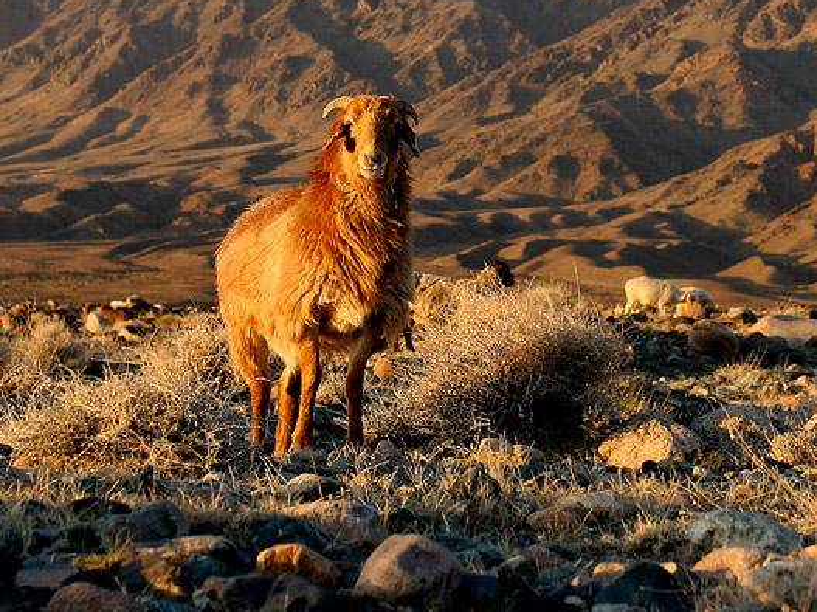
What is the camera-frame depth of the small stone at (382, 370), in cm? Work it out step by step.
Edge pixels: (383, 356), (383, 384)
Actual size across the line of sight ≈ 29.4 cm
Apparent size = 384 - 356 = 28 px
Focal length ≈ 1040 px
Depth = focal length × actual size / apparent size = 1040 × 29.4 / 28 = 1092.0 cm
